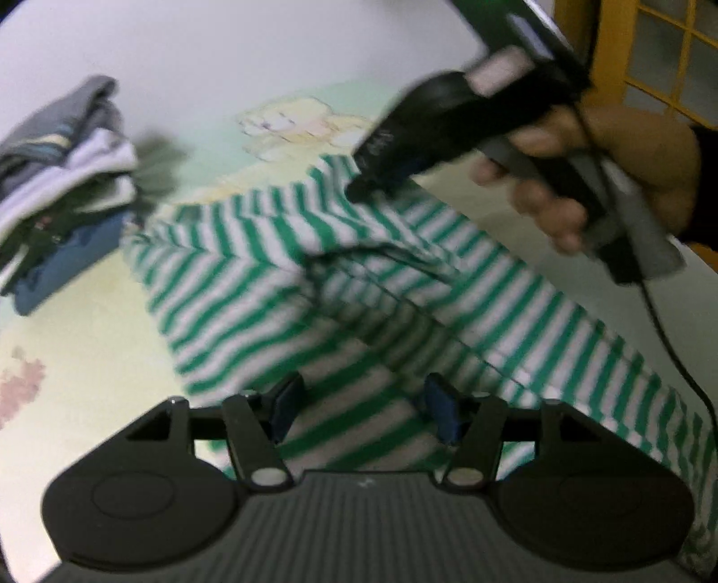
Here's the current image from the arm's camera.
The estimated depth of the spot at pixel (146, 334) from the camera is 21.3 centimetres.
In this photo, of the spot at pixel (529, 338) and the spot at pixel (588, 148), the more distant one is the spot at pixel (529, 338).
From where the picture was taken, the spot at pixel (190, 129) is about 46.6 centimetres away.
Of the spot at pixel (371, 23) and the spot at pixel (640, 357), the one nearer the lens is the spot at pixel (640, 357).
The spot at pixel (575, 213) has a depth from the camera of 13.9 centimetres.
Going straight from the spot at pixel (371, 23) to the spot at pixel (190, 129) covers 43.7 centimetres.
The 3D distance between the spot at pixel (588, 148) and the spot at pixel (640, 357) comes to 15.3 centimetres.
